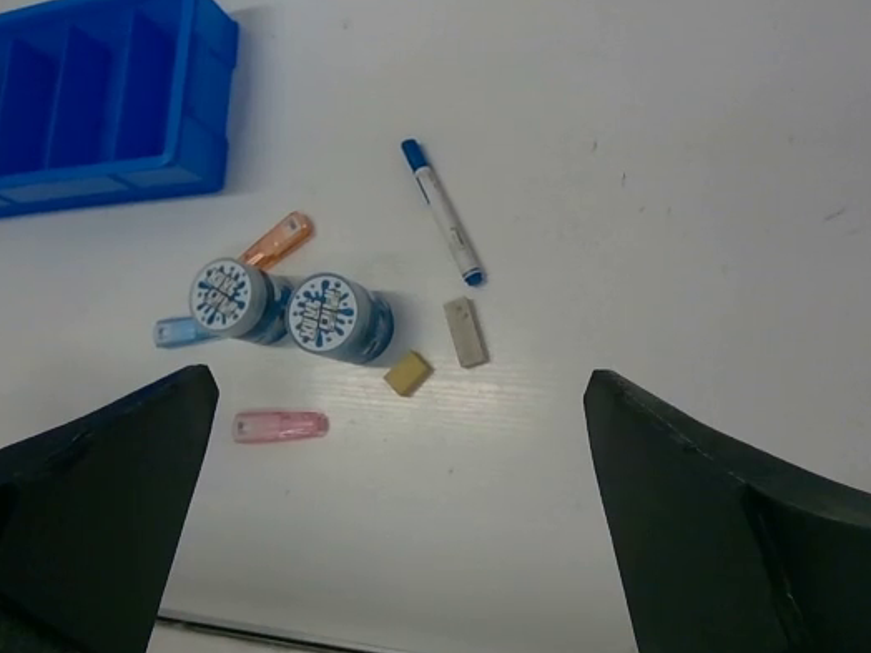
In the pointing direction, the distance still to close between the jaws and the blue cap at (413, 150) is thirty-eight centimetres.
The pen at (434, 195) sits forty-one centimetres from the gripper's fingertips.
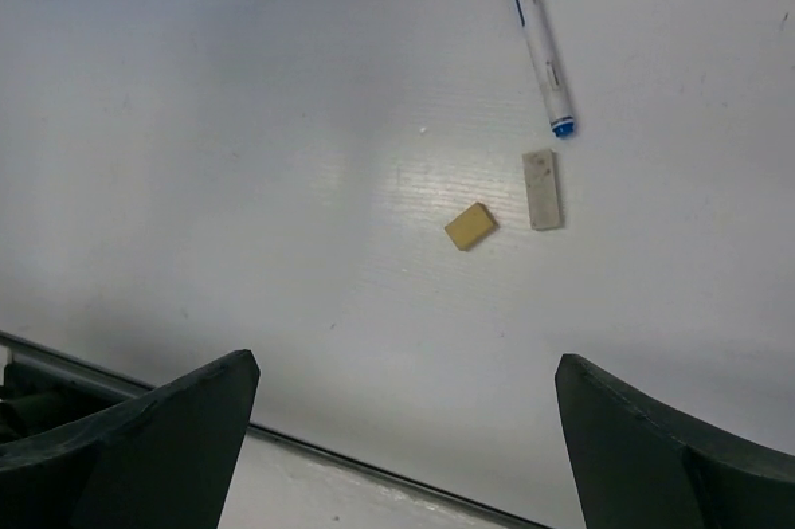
In the pointing direction, the distance still to close between the jaws and the white pen at (539, 38) is twenty-eight centimetres.
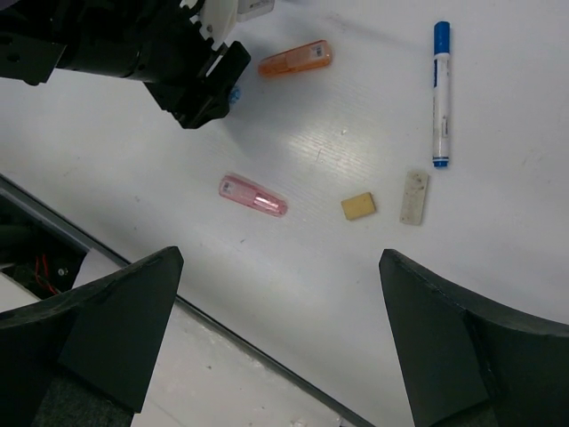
In the pointing direction, the distance still to close between the jaws and the blue cap at (443, 27) is twenty-eight centimetres.
